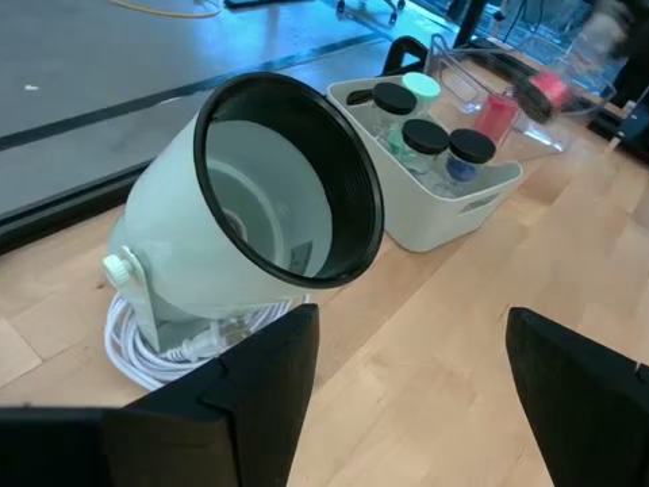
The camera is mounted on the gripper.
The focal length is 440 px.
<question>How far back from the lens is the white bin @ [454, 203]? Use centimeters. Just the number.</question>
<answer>37.4</answer>
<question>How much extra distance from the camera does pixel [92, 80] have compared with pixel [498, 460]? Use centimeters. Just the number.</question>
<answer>161.8</answer>
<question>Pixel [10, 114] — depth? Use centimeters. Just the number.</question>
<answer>168.7</answer>
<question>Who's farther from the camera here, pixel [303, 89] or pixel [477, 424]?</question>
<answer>pixel [477, 424]</answer>
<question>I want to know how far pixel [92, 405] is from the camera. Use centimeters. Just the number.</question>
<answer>29.0</answer>
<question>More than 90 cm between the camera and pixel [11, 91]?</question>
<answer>yes</answer>
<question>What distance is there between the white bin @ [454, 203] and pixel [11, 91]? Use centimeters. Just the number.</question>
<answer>197.4</answer>
